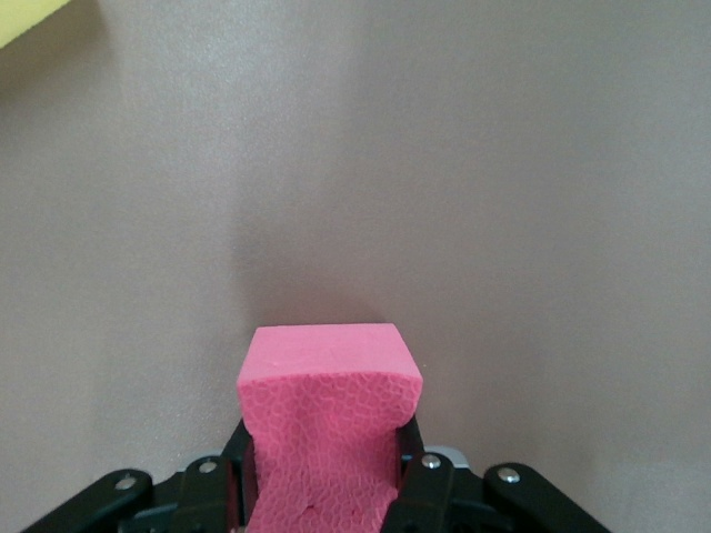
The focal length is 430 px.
depth check: the point at (73,184) vs the point at (641,248), which is farther
Answer:
The point at (641,248)
need distance the point at (8,308) to the point at (651,350)
Answer:
About 288 millimetres
Is the point at (8,308) or is the point at (651,350) the farther one from the camera?
Answer:
The point at (651,350)
I'm checking: the point at (373,264) further than 100 millimetres from the camera? (yes/no)
Answer:
Yes
How much distance separates the camera from the point at (322,233)?
Answer:
About 185 millimetres
